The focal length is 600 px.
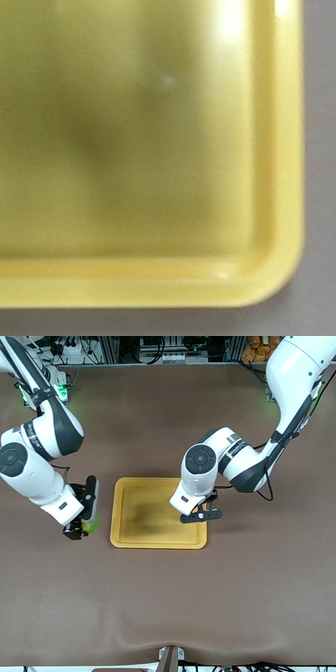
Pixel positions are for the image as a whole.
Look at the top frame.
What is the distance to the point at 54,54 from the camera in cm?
35.2

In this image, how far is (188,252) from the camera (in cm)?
32.7

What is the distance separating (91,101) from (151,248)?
3.49 inches

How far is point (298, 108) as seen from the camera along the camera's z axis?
31.1cm

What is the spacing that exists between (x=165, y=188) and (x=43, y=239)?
72 mm

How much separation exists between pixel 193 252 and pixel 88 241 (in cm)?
5.7

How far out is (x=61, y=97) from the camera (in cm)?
34.8

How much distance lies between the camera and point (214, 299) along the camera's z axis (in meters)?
0.30

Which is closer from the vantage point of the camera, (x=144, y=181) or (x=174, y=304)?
(x=174, y=304)

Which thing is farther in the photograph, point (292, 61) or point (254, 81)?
point (254, 81)

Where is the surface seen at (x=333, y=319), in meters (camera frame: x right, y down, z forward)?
(0.092, 0.084, 0.317)

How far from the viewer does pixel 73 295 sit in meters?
0.30

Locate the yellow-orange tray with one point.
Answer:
(34, 279)

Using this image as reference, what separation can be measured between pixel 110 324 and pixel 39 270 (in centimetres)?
4.8

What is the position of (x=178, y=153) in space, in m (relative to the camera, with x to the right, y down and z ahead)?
(0.006, -0.008, 0.337)

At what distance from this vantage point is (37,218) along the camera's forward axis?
33.8 centimetres

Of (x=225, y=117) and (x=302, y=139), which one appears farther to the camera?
(x=225, y=117)

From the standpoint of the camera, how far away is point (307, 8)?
348mm
